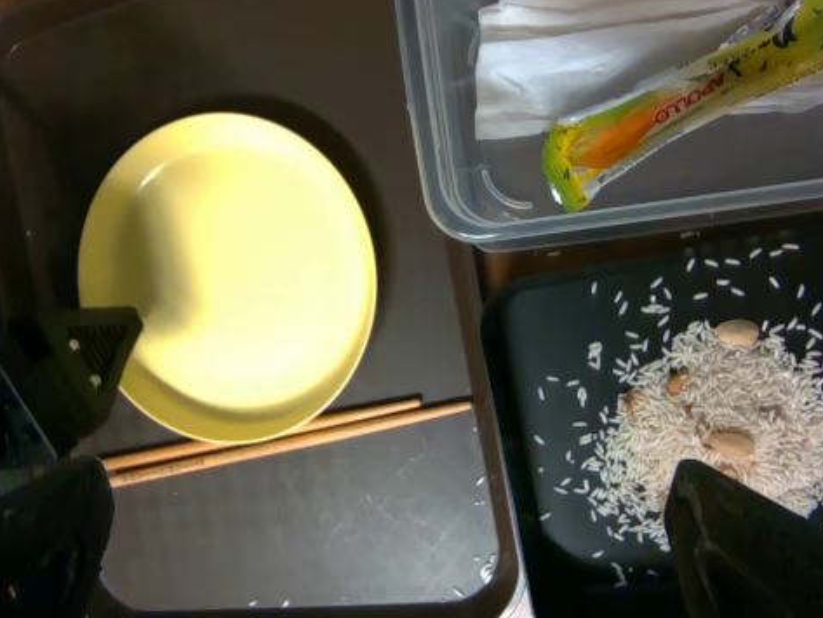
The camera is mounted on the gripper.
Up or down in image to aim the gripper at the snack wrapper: up
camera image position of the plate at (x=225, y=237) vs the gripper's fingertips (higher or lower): higher
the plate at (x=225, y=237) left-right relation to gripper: left
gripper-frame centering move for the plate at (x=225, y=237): left 0.09 meters / down 0.03 meters
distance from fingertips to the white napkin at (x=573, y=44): 0.24 meters
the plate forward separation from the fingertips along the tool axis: 0.24 meters
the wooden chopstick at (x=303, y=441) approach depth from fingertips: 0.19 meters
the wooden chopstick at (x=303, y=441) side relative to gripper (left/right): left
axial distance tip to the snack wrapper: 0.18 meters
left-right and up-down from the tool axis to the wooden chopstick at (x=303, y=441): left 0.05 meters / down 0.14 meters
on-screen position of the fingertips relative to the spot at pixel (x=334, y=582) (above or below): above
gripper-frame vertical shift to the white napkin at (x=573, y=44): up 0.07 meters
